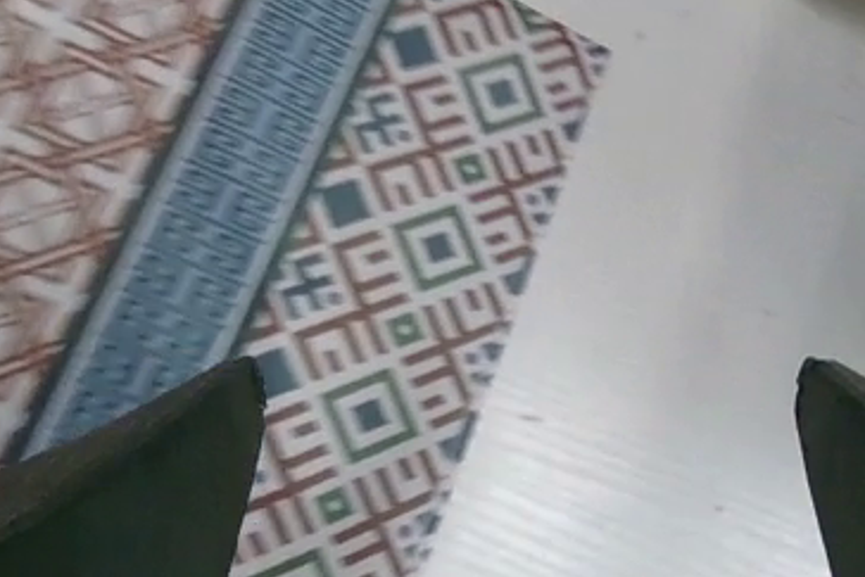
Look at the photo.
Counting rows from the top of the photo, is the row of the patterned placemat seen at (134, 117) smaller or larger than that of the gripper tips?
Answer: Smaller.
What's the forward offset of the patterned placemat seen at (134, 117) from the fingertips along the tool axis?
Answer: Approximately 14.1 cm.
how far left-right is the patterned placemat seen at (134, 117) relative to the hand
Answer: Left: 12.6 cm.
